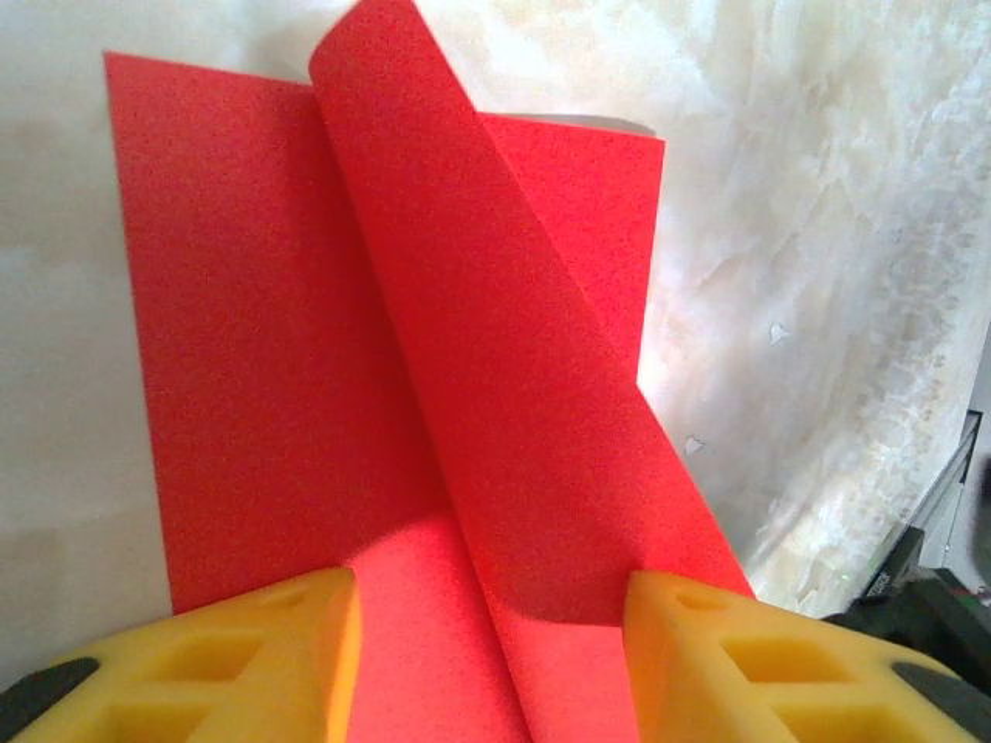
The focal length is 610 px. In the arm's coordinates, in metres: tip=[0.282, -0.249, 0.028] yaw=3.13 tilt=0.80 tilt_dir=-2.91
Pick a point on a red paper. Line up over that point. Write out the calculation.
Red paper: pixel (318, 441)
Spot straight below the gripper: (490, 598)
Gap right in the picture ~ -0.019 m
Gap up in the picture ~ 0.028 m
Picture right, in the arm's axes = (cos(yaw), sin(yaw)) = (cos(3.13), sin(3.13)) = (-1.000, 0.012)
Picture up, in the arm's axes = (-sin(yaw), cos(yaw)) = (-0.012, -1.000)
Move = gap right * picture right + gap up * picture up = -0.019 * (-1.000, 0.012) + 0.028 * (-0.012, -1.000) = (0.019, -0.028) m
Target = tip + move = (0.282, -0.249) + (0.019, -0.028) = (0.301, -0.277) m
Length of the move = sqrt(0.019**2 + (-0.028)**2) = 0.034 m
Lined up to begin with (within 0.02 m)? 0.034 >= 0.02, so no
